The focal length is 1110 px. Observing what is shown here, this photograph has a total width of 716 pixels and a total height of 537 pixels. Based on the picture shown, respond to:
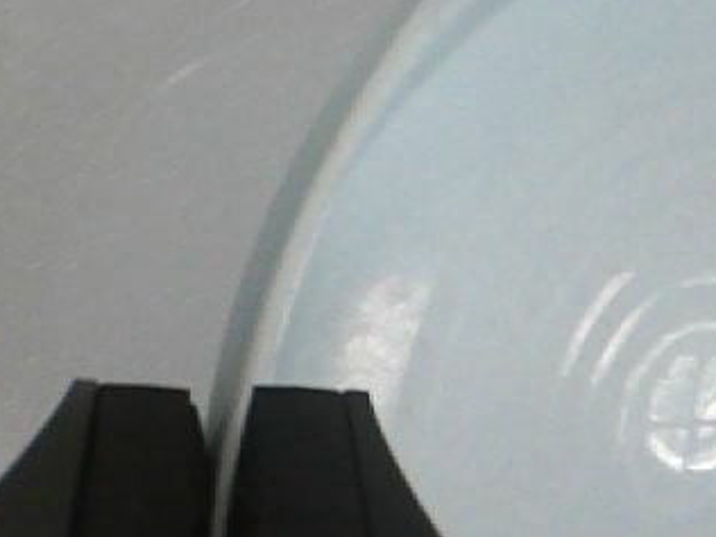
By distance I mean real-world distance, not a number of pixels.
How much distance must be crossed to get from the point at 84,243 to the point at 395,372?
0.098 meters

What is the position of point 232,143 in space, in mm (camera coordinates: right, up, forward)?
(-26, 26, 231)

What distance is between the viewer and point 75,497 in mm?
93

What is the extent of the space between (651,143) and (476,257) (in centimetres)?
3.1

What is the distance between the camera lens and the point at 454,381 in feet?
0.495

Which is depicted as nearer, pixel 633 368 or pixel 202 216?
pixel 633 368

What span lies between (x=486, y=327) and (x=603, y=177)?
1.05 inches

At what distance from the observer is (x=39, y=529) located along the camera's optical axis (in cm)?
8.6

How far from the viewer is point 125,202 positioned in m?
0.224

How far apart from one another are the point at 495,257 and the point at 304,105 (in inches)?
3.77

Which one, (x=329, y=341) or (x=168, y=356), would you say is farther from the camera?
(x=168, y=356)

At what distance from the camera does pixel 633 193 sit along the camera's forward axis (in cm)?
16.0

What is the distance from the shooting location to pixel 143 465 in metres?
0.100

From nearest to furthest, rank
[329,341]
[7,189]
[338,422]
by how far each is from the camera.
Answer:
[338,422] → [329,341] → [7,189]

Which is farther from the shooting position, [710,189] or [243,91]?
[243,91]

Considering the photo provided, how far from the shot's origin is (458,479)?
0.502 feet

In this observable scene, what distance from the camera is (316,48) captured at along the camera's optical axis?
0.236 meters

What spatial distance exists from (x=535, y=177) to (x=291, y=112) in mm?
94

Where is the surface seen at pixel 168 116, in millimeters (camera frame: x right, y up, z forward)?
(-39, 31, 226)

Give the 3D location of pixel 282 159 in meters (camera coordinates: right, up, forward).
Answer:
(-0.016, 0.023, 0.235)

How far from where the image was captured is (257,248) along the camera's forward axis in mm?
219

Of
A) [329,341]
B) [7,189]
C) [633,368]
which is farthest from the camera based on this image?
[7,189]

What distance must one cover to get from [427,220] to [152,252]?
96 mm
